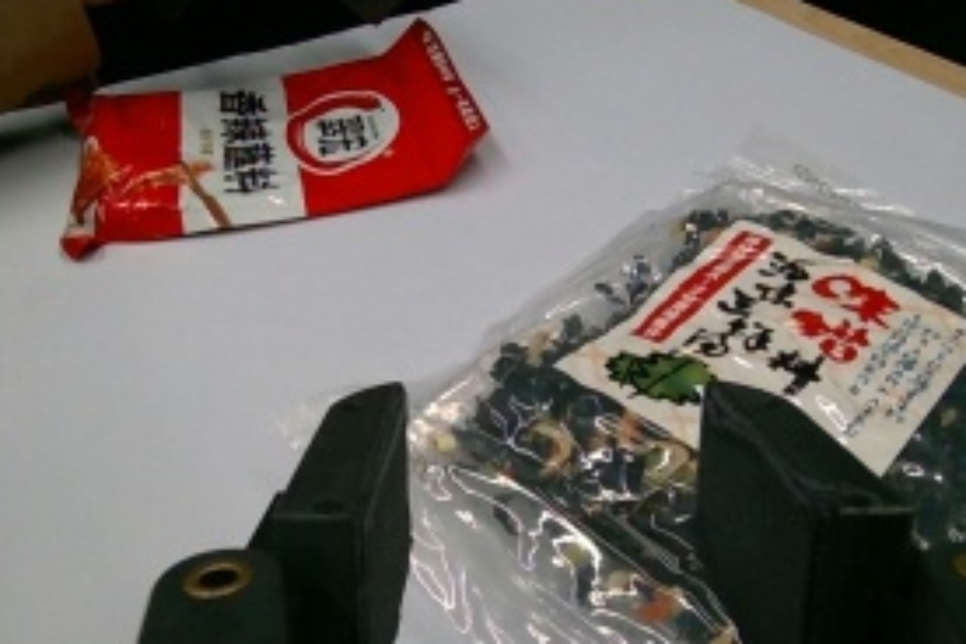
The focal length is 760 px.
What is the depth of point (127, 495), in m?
0.26
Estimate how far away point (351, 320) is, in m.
0.31
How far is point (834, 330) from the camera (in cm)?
26.1
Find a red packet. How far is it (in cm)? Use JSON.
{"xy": [348, 134], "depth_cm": 41.9}
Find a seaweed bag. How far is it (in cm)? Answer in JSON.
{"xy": [946, 344], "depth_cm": 26.0}
